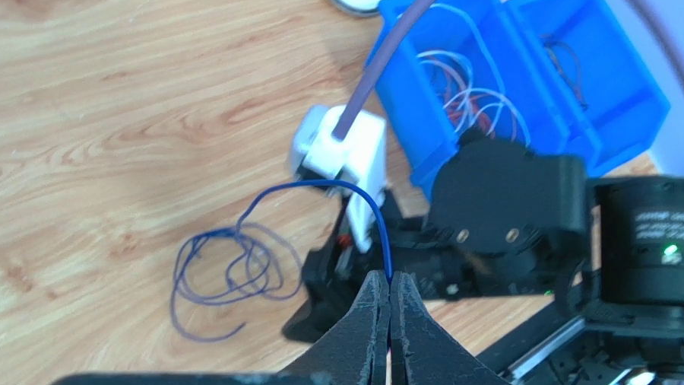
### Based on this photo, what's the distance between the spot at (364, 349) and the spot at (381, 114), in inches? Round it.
Roughly 21 inches

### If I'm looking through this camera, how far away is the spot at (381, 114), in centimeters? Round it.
Roughly 61 centimeters

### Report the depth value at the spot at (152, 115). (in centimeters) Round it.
Roughly 54 centimeters

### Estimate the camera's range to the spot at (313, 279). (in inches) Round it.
Roughly 11 inches

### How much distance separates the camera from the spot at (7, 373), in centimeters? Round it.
Roughly 43 centimeters

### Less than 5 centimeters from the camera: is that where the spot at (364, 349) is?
No

